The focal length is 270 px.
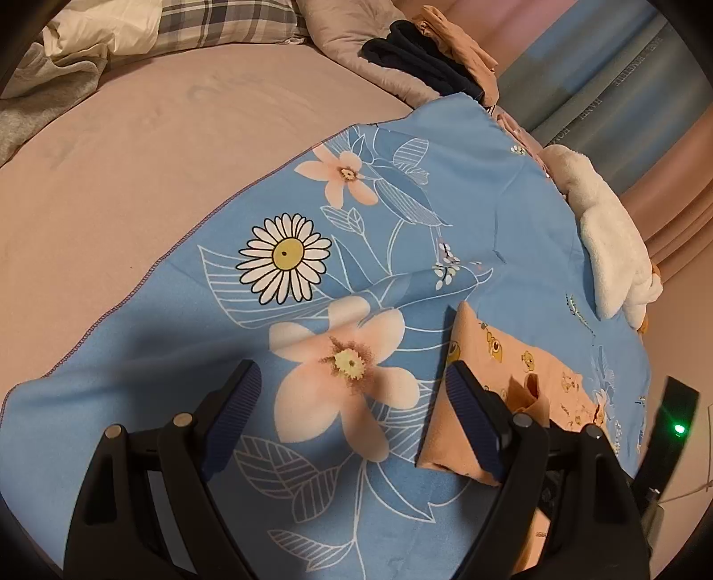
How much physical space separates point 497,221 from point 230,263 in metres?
0.371

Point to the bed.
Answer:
(134,147)

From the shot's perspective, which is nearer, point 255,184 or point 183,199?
point 183,199

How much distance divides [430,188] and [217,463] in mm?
333

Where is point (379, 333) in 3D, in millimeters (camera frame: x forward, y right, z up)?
(177, 14, -26)

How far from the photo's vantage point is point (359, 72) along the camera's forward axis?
43.3cm

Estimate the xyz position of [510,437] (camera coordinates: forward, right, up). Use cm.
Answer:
(6.5, 4.7, -4.4)

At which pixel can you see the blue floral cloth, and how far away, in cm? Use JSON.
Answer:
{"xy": [400, 214], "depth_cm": 25.2}

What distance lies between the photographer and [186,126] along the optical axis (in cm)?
18.2

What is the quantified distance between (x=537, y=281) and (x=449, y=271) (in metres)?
0.213

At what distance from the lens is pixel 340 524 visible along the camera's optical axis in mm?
106

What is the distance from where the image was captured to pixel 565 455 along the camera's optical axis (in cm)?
5.6

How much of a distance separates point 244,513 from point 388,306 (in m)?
0.146

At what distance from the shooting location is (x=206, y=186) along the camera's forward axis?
166mm

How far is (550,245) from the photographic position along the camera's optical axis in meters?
0.436

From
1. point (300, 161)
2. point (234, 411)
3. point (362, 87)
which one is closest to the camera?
point (234, 411)

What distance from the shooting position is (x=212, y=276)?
140 millimetres

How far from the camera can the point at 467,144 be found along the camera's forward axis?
1.301ft

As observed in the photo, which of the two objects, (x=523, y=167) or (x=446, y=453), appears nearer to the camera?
(x=446, y=453)
